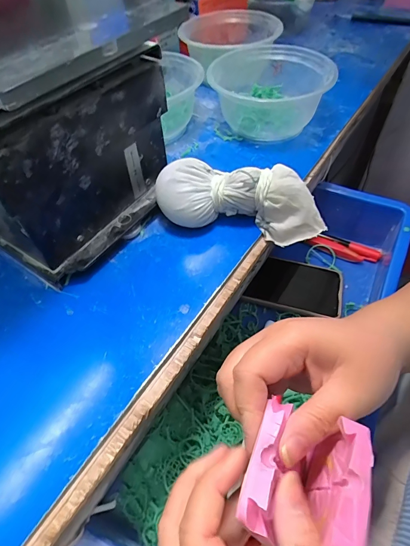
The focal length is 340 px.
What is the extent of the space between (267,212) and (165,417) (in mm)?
209

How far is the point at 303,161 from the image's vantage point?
363 mm

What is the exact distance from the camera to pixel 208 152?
381 millimetres

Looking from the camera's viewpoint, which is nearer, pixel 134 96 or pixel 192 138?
pixel 134 96

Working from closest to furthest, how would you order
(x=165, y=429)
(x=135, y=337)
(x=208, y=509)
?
1. (x=208, y=509)
2. (x=135, y=337)
3. (x=165, y=429)

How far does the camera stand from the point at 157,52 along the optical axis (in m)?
0.249

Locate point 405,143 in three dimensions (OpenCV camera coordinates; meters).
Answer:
(0.539, -0.349, 0.900)

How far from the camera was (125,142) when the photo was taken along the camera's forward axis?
26.7 cm

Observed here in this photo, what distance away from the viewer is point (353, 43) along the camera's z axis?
53.7 centimetres

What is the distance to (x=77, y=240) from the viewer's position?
271 millimetres

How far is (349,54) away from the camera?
514 millimetres

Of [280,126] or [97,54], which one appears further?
[280,126]

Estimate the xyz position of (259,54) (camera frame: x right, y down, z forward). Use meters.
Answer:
(0.066, -0.264, 0.404)

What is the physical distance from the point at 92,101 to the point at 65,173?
0.167ft

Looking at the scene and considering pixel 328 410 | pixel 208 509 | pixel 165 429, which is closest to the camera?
pixel 208 509

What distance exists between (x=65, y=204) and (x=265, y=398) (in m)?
0.191

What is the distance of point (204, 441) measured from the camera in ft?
0.997

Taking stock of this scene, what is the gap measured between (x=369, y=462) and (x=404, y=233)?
0.298m

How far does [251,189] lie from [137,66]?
0.129m

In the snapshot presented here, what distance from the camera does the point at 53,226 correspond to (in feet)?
0.807

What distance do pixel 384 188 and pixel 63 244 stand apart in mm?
1043

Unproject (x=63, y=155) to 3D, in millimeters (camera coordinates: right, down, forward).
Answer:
(-93, -78, 221)
